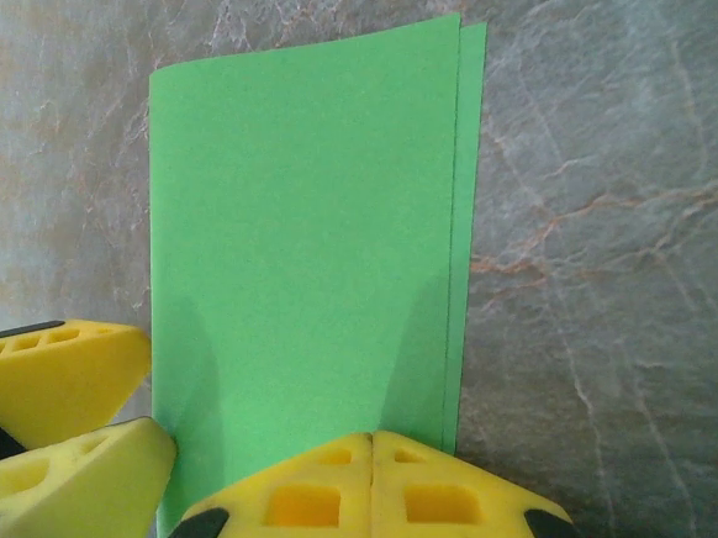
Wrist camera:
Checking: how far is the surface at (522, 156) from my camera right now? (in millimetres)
71 millimetres
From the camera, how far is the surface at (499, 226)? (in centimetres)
7.4 centimetres
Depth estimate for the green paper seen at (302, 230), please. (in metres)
0.099 metres
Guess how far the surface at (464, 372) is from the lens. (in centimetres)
8.0 centimetres
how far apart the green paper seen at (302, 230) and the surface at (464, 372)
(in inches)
1.7 inches
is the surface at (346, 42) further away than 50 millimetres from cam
Yes
